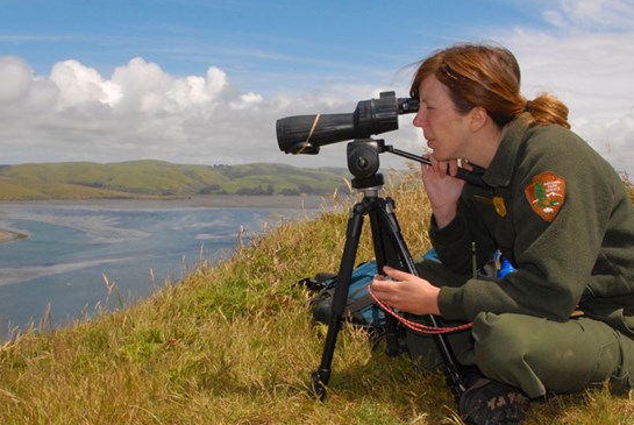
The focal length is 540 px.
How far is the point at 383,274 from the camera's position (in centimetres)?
308

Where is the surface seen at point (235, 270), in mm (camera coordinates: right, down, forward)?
(-906, 646, 6031)

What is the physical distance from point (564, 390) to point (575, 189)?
0.98 meters

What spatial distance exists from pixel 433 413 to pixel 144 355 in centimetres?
220

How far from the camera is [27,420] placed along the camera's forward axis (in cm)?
287

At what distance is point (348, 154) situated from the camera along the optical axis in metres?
2.80

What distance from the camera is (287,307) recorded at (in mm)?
4832

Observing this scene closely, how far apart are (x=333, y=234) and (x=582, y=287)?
15.3 ft

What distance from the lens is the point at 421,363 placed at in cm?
337

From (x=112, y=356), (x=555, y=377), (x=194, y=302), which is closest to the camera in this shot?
(x=555, y=377)

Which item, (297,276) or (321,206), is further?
(321,206)

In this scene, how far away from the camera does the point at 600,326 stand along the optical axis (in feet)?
8.35

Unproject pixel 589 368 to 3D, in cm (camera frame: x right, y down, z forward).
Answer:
(121, 69, 247)

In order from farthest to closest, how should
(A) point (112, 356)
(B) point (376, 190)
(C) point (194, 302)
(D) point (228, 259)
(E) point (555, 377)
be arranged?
(D) point (228, 259), (C) point (194, 302), (A) point (112, 356), (B) point (376, 190), (E) point (555, 377)

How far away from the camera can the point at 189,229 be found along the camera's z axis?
249 feet

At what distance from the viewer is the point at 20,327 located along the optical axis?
4.77 m

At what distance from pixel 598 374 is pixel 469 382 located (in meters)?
0.66

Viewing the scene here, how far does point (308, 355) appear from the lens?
3.73m

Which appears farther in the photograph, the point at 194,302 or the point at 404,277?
the point at 194,302

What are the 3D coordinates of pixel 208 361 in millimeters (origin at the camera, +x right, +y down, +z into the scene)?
(-744, 1023, 3734)

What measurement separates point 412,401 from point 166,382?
152cm

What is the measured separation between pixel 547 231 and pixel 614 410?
100 cm

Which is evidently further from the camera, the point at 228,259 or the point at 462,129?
the point at 228,259
